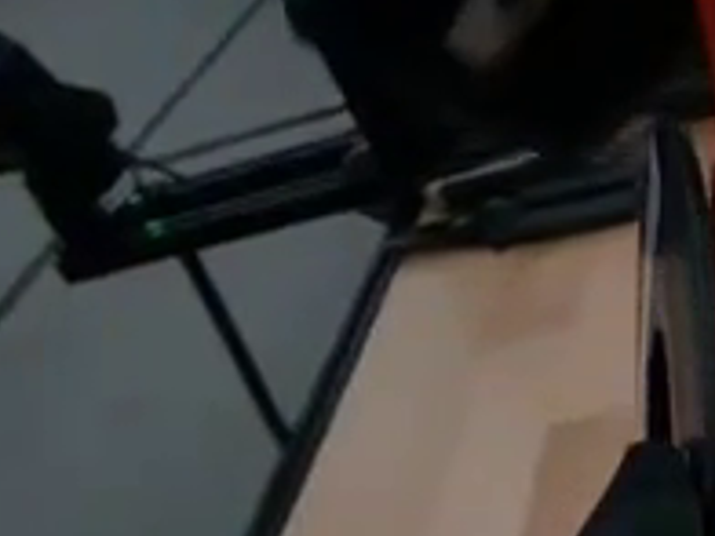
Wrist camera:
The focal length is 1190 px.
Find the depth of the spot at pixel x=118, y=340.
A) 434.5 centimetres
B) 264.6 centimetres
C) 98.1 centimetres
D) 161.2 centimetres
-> B
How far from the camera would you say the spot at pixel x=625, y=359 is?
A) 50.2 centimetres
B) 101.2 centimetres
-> A
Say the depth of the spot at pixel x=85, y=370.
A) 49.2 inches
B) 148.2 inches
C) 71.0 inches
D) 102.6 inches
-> D
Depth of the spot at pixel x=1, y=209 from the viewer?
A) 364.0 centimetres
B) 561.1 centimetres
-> A
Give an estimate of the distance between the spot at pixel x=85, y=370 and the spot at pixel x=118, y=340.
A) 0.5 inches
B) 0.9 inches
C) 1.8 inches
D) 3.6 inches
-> D
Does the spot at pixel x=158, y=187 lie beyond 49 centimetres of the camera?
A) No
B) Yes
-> B
